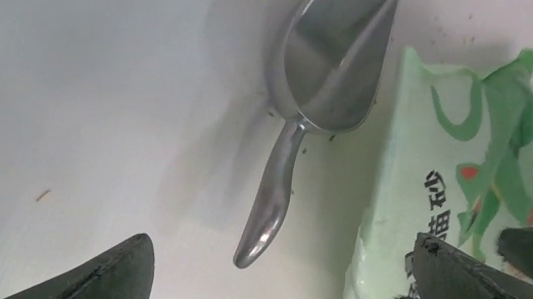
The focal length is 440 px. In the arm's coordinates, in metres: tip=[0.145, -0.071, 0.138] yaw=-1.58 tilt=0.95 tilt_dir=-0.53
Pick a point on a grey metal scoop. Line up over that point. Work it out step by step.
Grey metal scoop: pixel (325, 60)
Going straight down, the gripper lands at: (153, 204)
Error right in the picture ≈ 0.129 m
Error up in the picture ≈ 0.097 m
Picture right, in the arm's axes = (cos(yaw), sin(yaw)) = (cos(-1.58), sin(-1.58)) = (-0.009, -1.000)
Picture up, in the arm's axes = (-sin(yaw), cos(yaw)) = (1.000, -0.009)
Move = error right * picture right + error up * picture up = 0.129 * (-0.009, -1.000) + 0.097 * (1.000, -0.009) = (0.096, -0.130) m
Target = tip + move = (0.145, -0.071) + (0.096, -0.130) = (0.241, -0.201) m
Length of the move = sqrt(0.096^2 + (-0.130)^2) = 0.162 m
Lined up before moving (within 0.02 m)? 0.162 >= 0.02, so no
